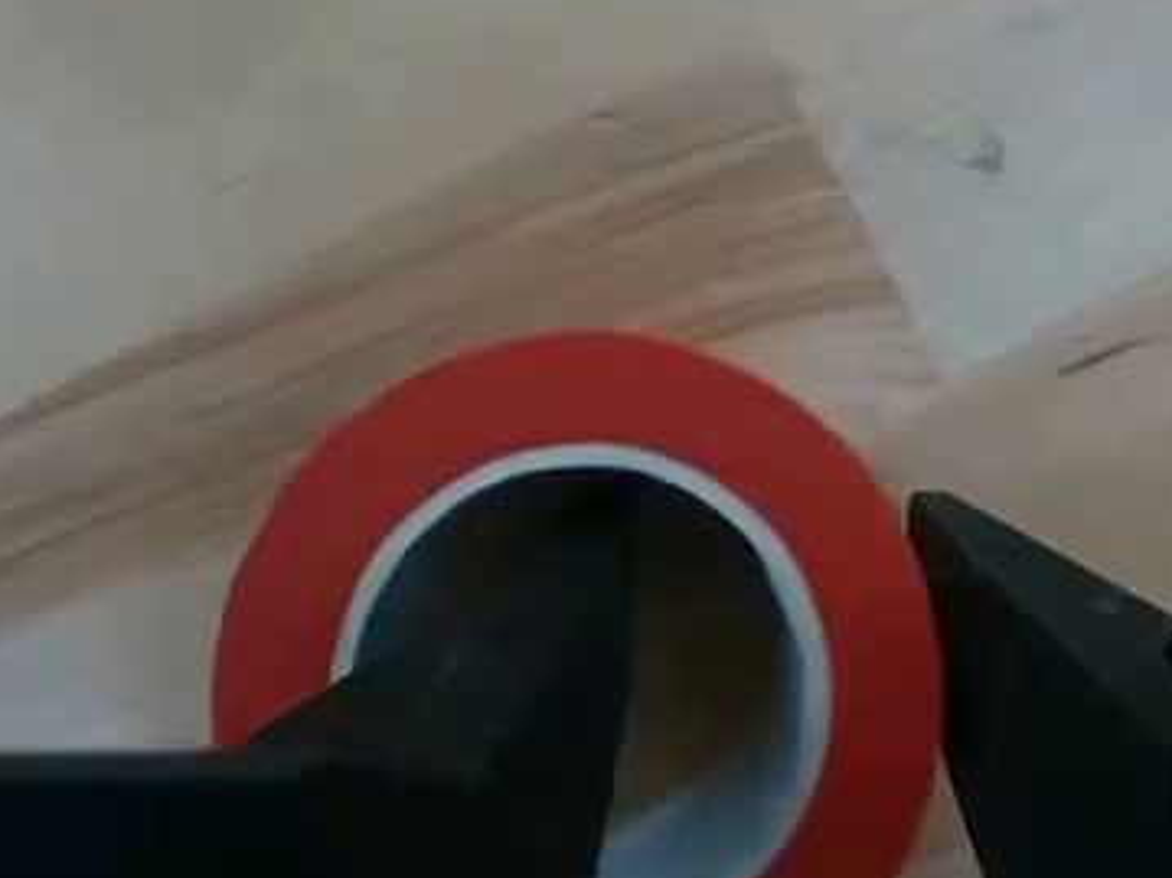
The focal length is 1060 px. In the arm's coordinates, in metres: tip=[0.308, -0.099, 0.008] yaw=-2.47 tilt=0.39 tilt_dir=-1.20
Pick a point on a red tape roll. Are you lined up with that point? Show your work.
Red tape roll: pixel (589, 399)
Where the gripper would land: (772, 534)
Offset right in the image ≈ -0.019 m
Offset up in the image ≈ 0.015 m
Image right, in the arm's axes = (cos(yaw), sin(yaw)) = (cos(-2.47), sin(-2.47)) = (-0.783, -0.622)
Image up, in the arm's axes = (-sin(yaw), cos(yaw)) = (0.622, -0.783)
Move = offset right × image right + offset up × image up = -0.019 × (-0.783, -0.622) + 0.015 × (0.622, -0.783) = (0.024, 0.000) m
New position = tip + move = (0.308, -0.099) + (0.024, 0.000) = (0.332, -0.099) m
Length of the move = √(0.024² + 0.000²) = 0.024 m
Lined up (within 0.02 m)? 0.024 ≥ 0.02, so no
